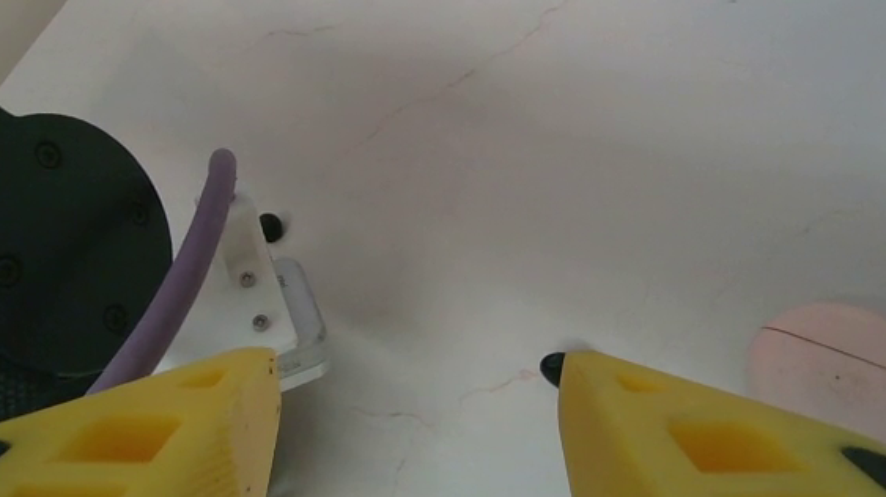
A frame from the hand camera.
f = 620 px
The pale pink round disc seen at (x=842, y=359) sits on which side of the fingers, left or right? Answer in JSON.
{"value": "right"}

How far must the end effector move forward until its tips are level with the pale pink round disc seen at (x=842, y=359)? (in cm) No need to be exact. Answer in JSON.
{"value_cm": 7}

